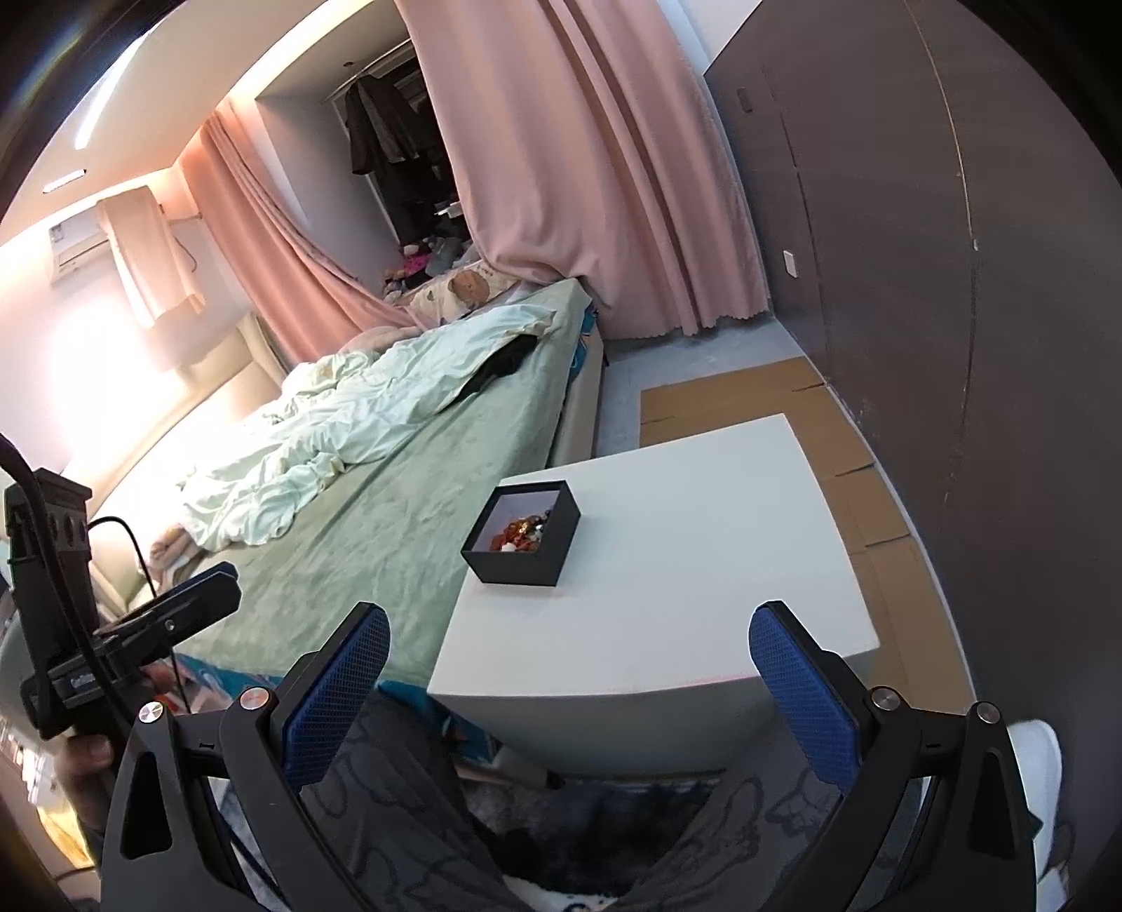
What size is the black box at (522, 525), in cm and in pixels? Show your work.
Real size ≈ 13.1 cm
Edges: (503, 583), (538, 482)
Apparent size = √((538 - 503)² + (583 - 482)²) = 107 px
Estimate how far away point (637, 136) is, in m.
1.251
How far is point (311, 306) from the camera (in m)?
1.930
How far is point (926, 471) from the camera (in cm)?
64.4
